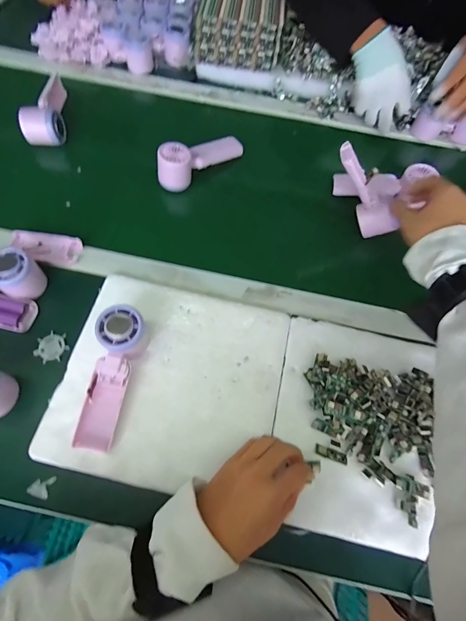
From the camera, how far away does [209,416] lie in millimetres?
387

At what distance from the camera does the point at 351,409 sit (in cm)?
37.2

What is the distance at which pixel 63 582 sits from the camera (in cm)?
28.4

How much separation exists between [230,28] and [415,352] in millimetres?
672

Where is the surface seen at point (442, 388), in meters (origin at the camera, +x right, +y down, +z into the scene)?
(0.211, 0.078, 0.322)

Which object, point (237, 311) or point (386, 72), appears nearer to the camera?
point (237, 311)

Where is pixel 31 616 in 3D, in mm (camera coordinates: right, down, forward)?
(-167, 255, 265)

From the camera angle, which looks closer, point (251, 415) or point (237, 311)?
point (251, 415)

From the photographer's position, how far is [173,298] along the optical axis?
45.3 cm

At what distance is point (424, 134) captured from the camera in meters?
0.622

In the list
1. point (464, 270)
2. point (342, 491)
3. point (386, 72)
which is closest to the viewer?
point (464, 270)

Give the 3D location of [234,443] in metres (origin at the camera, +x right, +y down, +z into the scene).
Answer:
(0.002, 0.160, 0.384)

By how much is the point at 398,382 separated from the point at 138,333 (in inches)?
13.15

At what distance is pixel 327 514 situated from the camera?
35.9 cm

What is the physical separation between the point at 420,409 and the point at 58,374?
45.8cm

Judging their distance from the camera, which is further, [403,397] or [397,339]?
[397,339]

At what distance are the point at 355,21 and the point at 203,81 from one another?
356 mm

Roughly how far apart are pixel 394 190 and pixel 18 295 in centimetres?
61.7

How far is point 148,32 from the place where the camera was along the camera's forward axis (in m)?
0.676

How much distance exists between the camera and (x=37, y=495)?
35.7cm

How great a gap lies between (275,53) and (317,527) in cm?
80.2

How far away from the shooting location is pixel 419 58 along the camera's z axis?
607 millimetres

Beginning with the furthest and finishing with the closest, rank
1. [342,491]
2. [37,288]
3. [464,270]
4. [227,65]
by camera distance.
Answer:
[227,65] > [37,288] > [342,491] > [464,270]
